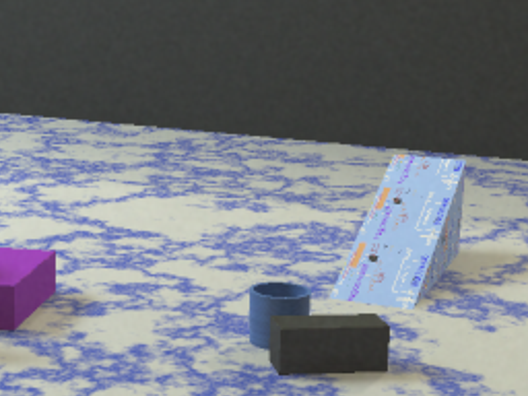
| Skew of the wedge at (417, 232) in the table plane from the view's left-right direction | 71 degrees |
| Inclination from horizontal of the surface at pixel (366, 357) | 90 degrees |
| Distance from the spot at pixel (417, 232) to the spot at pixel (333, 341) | 19.5 centimeters |
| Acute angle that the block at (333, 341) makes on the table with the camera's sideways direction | 13 degrees |
